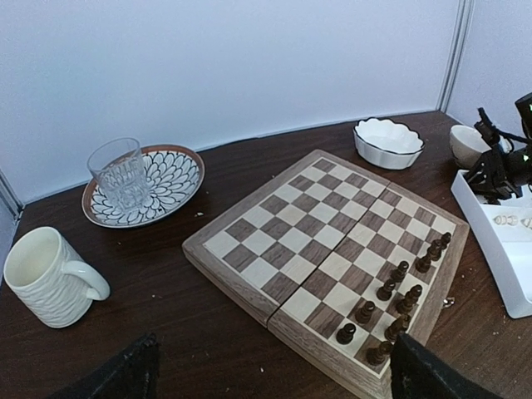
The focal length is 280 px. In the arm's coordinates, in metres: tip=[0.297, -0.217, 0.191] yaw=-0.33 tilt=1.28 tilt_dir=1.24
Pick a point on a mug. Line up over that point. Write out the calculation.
Mug: at (48, 298)
Spot straight below the gripper: below the picture
Offset right in the picture ≈ -0.245 m
Offset up in the picture ≈ 0.066 m
Picture right, in the arm's axes = (cos(yaw), sin(yaw)) = (cos(-0.33), sin(-0.33)) = (0.946, -0.324)
Picture up, in the arm's axes = (-sin(yaw), cos(yaw)) = (0.324, 0.946)
Move = offset right × picture right + offset up × picture up = -0.245 × (0.946, -0.324) + 0.066 × (0.324, 0.946) = (-0.210, 0.142) m
Target = tip + move = (0.297, -0.217) + (-0.210, 0.142) = (0.087, -0.075) m
Distance to move = √((-0.210)² + 0.142²) = 0.254 m
Lined up to begin with (within 0.02 m)? 0.254 ≥ 0.02, so no
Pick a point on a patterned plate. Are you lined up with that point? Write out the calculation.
Patterned plate: at (174, 168)
Spot straight below the gripper: below the picture
Offset right in the picture ≈ -0.176 m
Offset up in the picture ≈ 0.355 m
Picture right, in the arm's axes = (cos(yaw), sin(yaw)) = (cos(-0.33), sin(-0.33)) = (0.946, -0.324)
Picture up, in the arm's axes = (-sin(yaw), cos(yaw)) = (0.324, 0.946)
Move = offset right × picture right + offset up × picture up = -0.176 × (0.946, -0.324) + 0.355 × (0.324, 0.946) = (-0.051, 0.393) m
Target = tip + move = (0.297, -0.217) + (-0.051, 0.393) = (0.246, 0.176) m
Distance to move = √((-0.051)² + 0.393²) = 0.396 m
Lined up (within 0.02 m)? 0.396 ≥ 0.02, so no
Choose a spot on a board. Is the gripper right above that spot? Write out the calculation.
Board: at (305, 249)
Spot straight below the gripper: below the picture
Offset right in the picture ≈ 0.034 m
Offset up in the picture ≈ 0.175 m
Picture right, in the arm's axes = (cos(yaw), sin(yaw)) = (cos(-0.33), sin(-0.33)) = (0.946, -0.324)
Picture up, in the arm's axes = (-sin(yaw), cos(yaw)) = (0.324, 0.946)
Move = offset right × picture right + offset up × picture up = 0.034 × (0.946, -0.324) + 0.175 × (0.324, 0.946) = (0.089, 0.155) m
Target = tip + move = (0.297, -0.217) + (0.089, 0.155) = (0.386, -0.062) m
Distance to move = √(0.089² + 0.155²) = 0.179 m
Lined up (within 0.02 m)? 0.179 ≥ 0.02, so no
